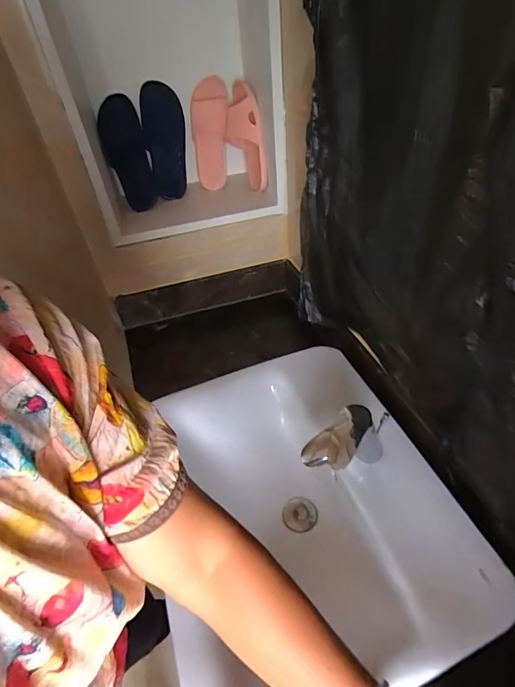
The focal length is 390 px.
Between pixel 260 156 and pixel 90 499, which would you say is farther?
pixel 260 156

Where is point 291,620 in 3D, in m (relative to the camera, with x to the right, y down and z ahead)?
(0.029, 0.232, 0.328)

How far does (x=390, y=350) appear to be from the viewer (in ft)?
2.471

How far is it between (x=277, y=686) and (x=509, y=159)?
1.601 ft

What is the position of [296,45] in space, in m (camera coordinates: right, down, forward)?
(0.076, -0.591, 0.775)

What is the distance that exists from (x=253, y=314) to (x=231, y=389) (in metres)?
0.372

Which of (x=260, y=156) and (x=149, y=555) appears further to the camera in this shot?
(x=260, y=156)

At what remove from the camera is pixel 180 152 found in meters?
1.119

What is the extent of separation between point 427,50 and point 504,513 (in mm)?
660

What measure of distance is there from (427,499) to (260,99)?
0.959m

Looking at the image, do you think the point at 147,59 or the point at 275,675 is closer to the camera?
the point at 275,675

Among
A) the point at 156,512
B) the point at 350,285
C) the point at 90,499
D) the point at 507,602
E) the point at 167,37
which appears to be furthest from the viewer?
the point at 167,37

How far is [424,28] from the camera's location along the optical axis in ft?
1.695

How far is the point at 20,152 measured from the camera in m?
0.866

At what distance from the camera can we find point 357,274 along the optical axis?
76.1 cm

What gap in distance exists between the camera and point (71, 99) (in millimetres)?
795

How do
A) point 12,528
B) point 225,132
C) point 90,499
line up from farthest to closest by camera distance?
point 225,132 > point 90,499 > point 12,528

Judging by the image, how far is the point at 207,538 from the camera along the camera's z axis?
341 mm

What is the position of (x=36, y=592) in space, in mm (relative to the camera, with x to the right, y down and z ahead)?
(-122, 137, 215)

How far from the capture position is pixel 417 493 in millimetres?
610

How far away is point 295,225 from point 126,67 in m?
0.611

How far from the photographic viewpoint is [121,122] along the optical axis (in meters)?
1.022

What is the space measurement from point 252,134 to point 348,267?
19.68 inches
